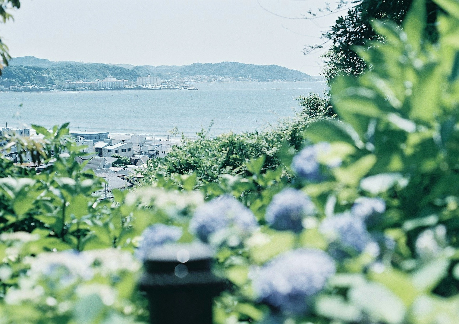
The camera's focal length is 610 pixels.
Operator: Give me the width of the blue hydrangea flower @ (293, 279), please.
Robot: 15.9 cm
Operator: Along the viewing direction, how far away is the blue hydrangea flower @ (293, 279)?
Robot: 117.7 cm
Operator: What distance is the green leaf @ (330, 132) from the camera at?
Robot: 119.6 cm
